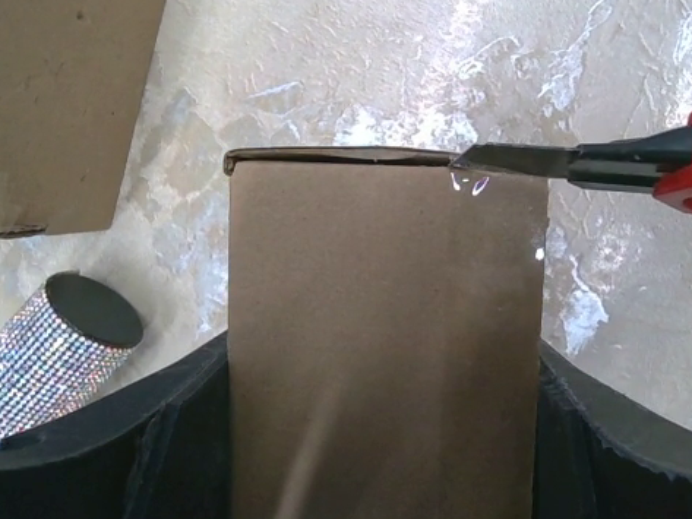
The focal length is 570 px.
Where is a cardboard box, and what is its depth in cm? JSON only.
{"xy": [385, 298], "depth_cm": 10.7}
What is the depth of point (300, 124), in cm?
21.1
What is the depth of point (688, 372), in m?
0.204
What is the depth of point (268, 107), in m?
0.212
